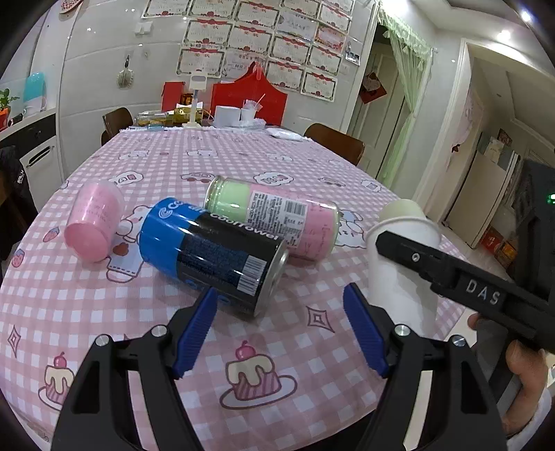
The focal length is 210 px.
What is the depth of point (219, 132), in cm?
70.3
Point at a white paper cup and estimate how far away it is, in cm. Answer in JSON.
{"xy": [395, 288], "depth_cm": 12.1}
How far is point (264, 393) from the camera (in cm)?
11.4
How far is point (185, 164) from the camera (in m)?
0.393
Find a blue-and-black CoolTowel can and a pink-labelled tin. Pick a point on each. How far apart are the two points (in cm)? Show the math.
Blue-and-black CoolTowel can: pixel (197, 246), depth ≈ 13.8 cm
Pink-labelled tin: pixel (305, 221), depth ≈ 20.0 cm
Difference in the image plane ≈ 8.2 cm
Depth difference = 20.0 − 13.8 = 6.2 cm
Total distance = √(difference in the image plane² + depth difference²) = √(8.2² + 6.2²) = 10.3 cm
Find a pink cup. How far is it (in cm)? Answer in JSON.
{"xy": [97, 210], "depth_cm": 14.8}
